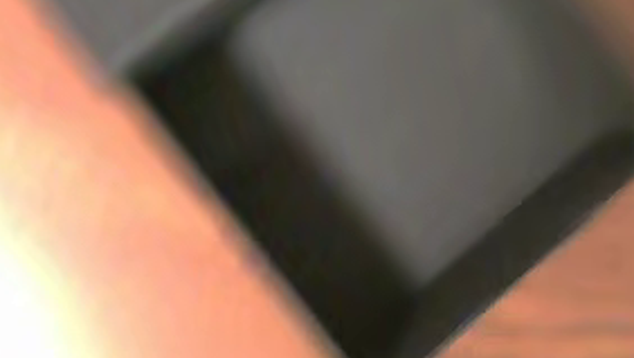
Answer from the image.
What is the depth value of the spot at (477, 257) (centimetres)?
40.5 cm.
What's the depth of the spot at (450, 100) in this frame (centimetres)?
40.5 cm.
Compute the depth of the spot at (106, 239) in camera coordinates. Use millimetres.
381 mm.
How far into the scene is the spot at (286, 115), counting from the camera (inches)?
15.4 in.
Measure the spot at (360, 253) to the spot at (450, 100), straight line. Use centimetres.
9.8 cm.
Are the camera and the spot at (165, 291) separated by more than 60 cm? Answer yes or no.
No.
